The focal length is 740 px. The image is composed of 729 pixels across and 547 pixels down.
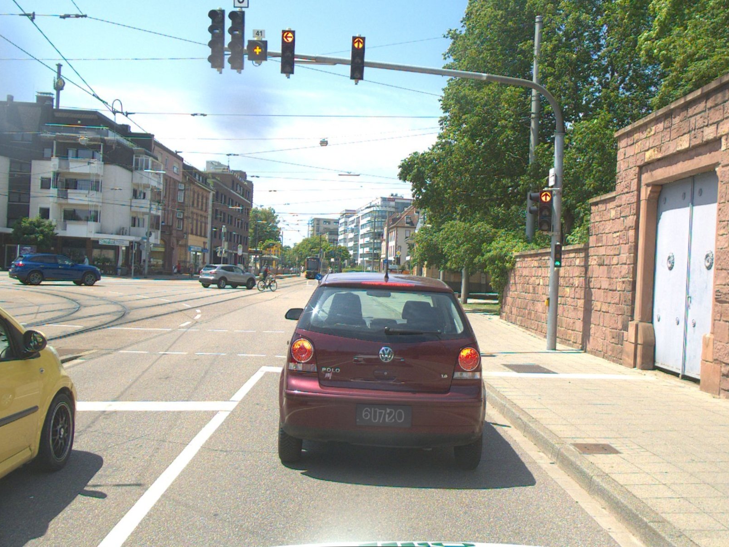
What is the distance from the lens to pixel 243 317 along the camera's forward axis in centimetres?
2219

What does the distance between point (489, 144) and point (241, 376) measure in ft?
54.8

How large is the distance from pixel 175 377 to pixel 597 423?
5553mm

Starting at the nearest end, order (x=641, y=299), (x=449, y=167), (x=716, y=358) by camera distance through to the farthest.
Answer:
(x=716, y=358)
(x=641, y=299)
(x=449, y=167)

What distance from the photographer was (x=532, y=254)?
19.7m

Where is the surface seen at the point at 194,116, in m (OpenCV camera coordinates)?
(-4.89, -4.31, 21.18)

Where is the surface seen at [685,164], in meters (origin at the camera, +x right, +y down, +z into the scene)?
(4.69, -1.51, 10.66)

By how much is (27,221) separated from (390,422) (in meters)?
67.7

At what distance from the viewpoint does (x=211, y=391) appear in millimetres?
8833

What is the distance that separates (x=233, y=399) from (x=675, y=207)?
7471 millimetres

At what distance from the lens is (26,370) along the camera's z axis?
4845mm

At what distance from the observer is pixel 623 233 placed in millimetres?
12823

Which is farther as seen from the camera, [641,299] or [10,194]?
[10,194]

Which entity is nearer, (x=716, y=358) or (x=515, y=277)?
(x=716, y=358)

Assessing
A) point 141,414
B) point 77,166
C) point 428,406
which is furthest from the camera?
point 77,166

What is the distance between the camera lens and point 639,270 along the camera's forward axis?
1225 cm

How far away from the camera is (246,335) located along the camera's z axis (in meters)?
16.2

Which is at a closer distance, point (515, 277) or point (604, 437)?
point (604, 437)

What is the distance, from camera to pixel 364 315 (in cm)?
580

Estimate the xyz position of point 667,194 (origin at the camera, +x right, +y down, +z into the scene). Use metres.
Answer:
(4.91, -1.21, 11.80)

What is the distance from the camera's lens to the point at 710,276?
33.6ft

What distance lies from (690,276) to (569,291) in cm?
550

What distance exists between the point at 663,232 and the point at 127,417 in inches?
344
